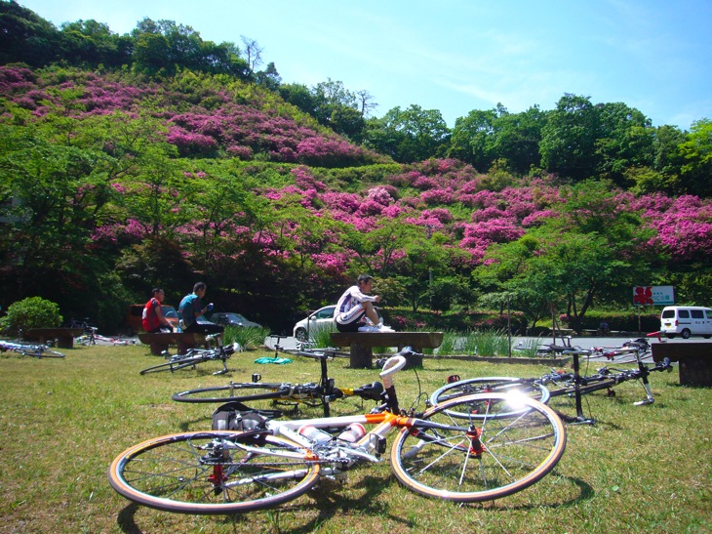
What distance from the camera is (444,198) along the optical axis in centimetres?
3950

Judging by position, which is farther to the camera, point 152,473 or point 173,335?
point 173,335

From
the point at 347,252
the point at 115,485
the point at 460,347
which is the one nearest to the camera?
the point at 115,485

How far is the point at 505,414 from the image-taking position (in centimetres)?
301

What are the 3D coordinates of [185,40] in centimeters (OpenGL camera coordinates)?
(-2062, 2742, -6094)

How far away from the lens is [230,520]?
2.47 m

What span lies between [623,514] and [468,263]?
86.1 ft

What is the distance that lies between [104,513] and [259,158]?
4119 centimetres

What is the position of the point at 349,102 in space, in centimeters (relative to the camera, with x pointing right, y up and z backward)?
(-86, 2239, -6831)

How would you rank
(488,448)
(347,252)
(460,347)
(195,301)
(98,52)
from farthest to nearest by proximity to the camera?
(98,52)
(347,252)
(460,347)
(195,301)
(488,448)

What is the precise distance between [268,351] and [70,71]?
48.1m

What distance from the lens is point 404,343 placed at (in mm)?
8016

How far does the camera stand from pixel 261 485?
2.70 m

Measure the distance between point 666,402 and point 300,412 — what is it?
3833 mm

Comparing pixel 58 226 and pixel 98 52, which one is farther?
pixel 98 52

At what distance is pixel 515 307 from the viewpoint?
23.7 m

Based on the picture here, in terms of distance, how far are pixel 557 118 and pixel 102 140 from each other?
4157cm

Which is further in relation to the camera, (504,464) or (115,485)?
(504,464)

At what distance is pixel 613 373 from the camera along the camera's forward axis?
548cm

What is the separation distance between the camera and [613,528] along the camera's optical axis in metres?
2.34

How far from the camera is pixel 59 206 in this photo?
19.6m

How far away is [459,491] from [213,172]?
22.6 m

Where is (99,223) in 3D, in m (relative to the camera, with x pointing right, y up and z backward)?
(-11.81, 2.03, -23.20)
